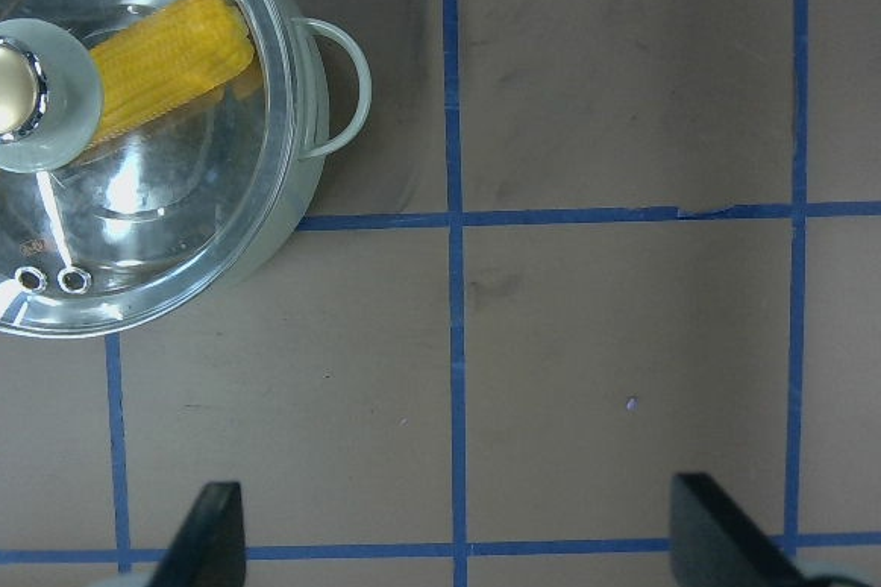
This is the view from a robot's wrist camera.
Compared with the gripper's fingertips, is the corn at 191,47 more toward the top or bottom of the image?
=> Top
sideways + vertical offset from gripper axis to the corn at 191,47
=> Left 5.0 inches, then up 5.5 inches
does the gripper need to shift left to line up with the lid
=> Yes
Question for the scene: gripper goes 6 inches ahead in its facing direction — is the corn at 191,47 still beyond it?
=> Yes
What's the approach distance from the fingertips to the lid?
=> 9.5 inches
